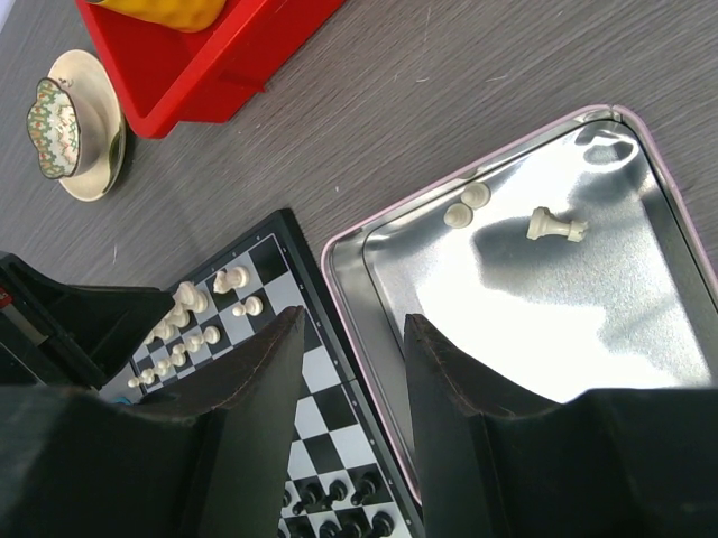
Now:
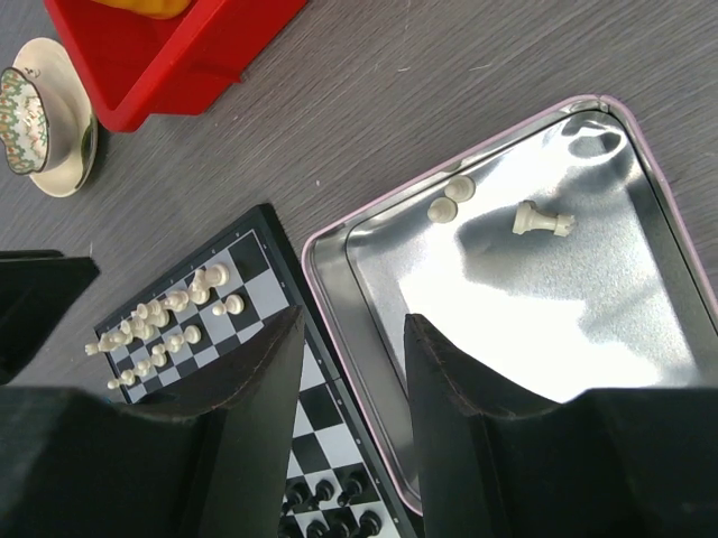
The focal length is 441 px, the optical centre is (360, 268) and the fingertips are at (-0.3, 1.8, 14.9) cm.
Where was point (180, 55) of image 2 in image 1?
[208, 66]
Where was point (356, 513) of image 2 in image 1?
[368, 514]
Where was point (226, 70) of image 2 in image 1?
[251, 80]
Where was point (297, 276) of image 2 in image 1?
[316, 278]
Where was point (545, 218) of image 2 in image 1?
[559, 223]
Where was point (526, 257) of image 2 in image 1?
[540, 262]
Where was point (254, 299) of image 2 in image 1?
[272, 301]
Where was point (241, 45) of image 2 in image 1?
[266, 57]
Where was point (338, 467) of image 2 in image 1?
[351, 468]
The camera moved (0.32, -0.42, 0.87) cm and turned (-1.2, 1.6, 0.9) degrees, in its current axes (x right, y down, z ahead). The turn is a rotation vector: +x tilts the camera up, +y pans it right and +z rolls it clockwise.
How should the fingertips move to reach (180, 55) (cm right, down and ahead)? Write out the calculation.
Same point in image 1: (208, 66)
Lens distortion: small, but there's too little parallax to triangulate reliably
Estimated depth ≈ 25.4 cm
Right of the camera ≈ -10.5 cm
Down from the camera ≈ -12.4 cm
From the fingertips = (right, down, depth) - fingertips = (-10.5, -12.4, 25.4) - (-0.3, 1.8, 14.9) = (-10.2, -14.2, 10.5) cm
Is that point where the fingertips would close? no
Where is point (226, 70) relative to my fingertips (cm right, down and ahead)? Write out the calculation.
Same point in image 1: (251, 80)
Lens distortion: small
Without the rotation = (251, 80) rotated by (1.2, -1.6, -0.9) degrees = (234, 69)
Parallax in x = 234 - 226 = 8 px, too small to triangulate
Estimated depth ≈ 30.6 cm
Right of the camera ≈ -9.4 cm
Down from the camera ≈ -13.9 cm
From the fingertips = (right, down, depth) - fingertips = (-9.4, -13.9, 30.6) - (-0.3, 1.8, 14.9) = (-9.1, -15.7, 15.7) cm
Is that point where the fingertips would close? no
